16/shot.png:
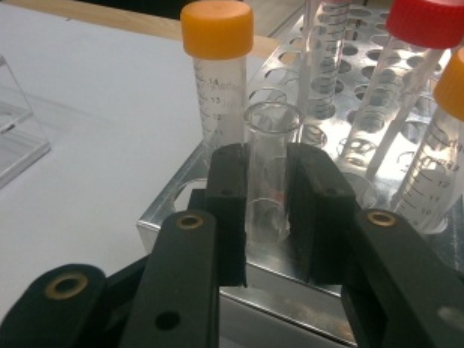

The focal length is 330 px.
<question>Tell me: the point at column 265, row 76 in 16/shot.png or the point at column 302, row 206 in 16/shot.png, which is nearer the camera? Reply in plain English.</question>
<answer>Of the point at column 302, row 206 in 16/shot.png and the point at column 265, row 76 in 16/shot.png, the one nearer the lens is the point at column 302, row 206 in 16/shot.png.</answer>
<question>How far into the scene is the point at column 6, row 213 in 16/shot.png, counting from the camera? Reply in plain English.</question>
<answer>The point at column 6, row 213 in 16/shot.png is at a depth of 20.2 cm.</answer>
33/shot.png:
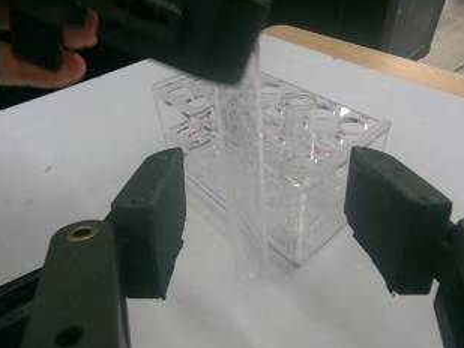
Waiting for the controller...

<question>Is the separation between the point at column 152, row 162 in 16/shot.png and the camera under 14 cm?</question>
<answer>no</answer>
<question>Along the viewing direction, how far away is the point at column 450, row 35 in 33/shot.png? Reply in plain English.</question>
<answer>The distance between the lens and the point at column 450, row 35 in 33/shot.png is 217.2 cm.</answer>
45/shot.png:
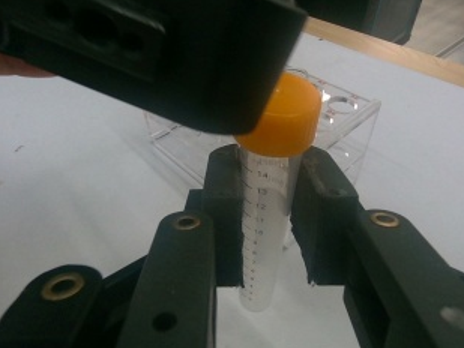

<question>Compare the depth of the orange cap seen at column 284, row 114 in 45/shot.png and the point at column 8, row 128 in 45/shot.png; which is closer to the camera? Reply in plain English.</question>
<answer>When the orange cap seen at column 284, row 114 in 45/shot.png and the point at column 8, row 128 in 45/shot.png are compared by distance to the camera, the closer is the orange cap seen at column 284, row 114 in 45/shot.png.</answer>
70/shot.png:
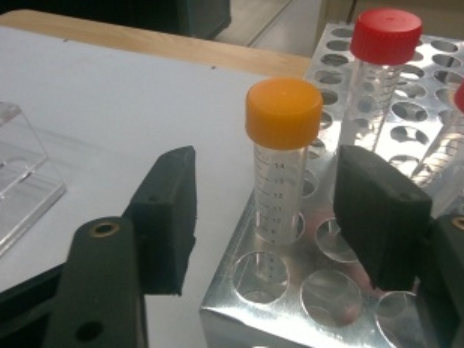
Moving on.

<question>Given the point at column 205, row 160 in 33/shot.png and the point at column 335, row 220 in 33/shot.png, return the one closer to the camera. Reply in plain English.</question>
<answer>Checking the point at column 205, row 160 in 33/shot.png against the point at column 335, row 220 in 33/shot.png, the one with less depth is the point at column 335, row 220 in 33/shot.png.</answer>
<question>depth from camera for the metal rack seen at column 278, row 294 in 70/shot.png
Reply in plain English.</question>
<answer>From where the picture was taken, the metal rack seen at column 278, row 294 in 70/shot.png is about 10.5 cm away.</answer>
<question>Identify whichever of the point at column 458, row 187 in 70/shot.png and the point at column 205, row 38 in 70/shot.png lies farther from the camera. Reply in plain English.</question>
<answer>Of the point at column 458, row 187 in 70/shot.png and the point at column 205, row 38 in 70/shot.png, the camera is farther from the point at column 205, row 38 in 70/shot.png.</answer>
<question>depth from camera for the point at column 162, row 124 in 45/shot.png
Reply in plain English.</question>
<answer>Looking through the camera, the point at column 162, row 124 in 45/shot.png is about 27.4 cm away.</answer>
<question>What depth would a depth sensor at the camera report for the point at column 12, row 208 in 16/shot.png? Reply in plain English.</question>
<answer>The distance between the lens and the point at column 12, row 208 in 16/shot.png is 20.6 cm.</answer>
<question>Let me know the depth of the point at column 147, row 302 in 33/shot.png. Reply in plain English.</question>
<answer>The camera is separated from the point at column 147, row 302 in 33/shot.png by 19.9 cm.</answer>
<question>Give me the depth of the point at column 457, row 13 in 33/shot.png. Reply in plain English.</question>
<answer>Judging by eye, the point at column 457, row 13 in 33/shot.png is 247.5 cm from the camera.</answer>
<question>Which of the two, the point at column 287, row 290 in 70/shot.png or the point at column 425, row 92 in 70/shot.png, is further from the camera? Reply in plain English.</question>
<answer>Of the point at column 287, row 290 in 70/shot.png and the point at column 425, row 92 in 70/shot.png, the camera is farther from the point at column 425, row 92 in 70/shot.png.</answer>
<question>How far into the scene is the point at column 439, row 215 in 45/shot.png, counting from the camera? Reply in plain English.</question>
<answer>In camera coordinates, the point at column 439, row 215 in 45/shot.png has a depth of 21.9 cm.</answer>
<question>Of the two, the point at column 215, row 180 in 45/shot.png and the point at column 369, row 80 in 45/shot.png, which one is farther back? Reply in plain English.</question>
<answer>Seen from the camera, of the point at column 215, row 180 in 45/shot.png and the point at column 369, row 80 in 45/shot.png the further one is the point at column 369, row 80 in 45/shot.png.</answer>
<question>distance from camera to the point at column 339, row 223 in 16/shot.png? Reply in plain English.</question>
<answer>Looking through the camera, the point at column 339, row 223 in 16/shot.png is about 7.5 cm away.</answer>
